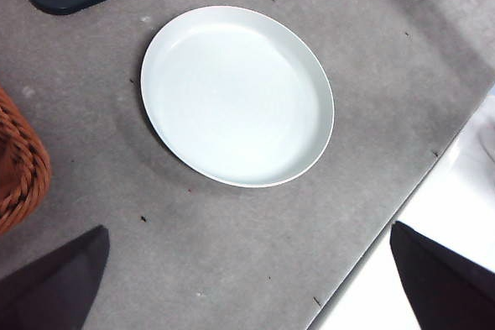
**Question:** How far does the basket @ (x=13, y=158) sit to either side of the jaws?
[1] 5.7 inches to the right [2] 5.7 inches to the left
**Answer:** [2] 5.7 inches to the left

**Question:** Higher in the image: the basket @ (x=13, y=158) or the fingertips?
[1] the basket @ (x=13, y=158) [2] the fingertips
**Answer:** [1] the basket @ (x=13, y=158)

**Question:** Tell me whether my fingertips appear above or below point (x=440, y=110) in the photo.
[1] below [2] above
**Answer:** [1] below

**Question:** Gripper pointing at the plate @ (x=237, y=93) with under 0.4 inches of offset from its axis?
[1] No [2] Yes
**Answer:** [1] No

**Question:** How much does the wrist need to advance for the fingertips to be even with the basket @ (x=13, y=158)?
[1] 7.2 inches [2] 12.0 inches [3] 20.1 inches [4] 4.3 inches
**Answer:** [4] 4.3 inches

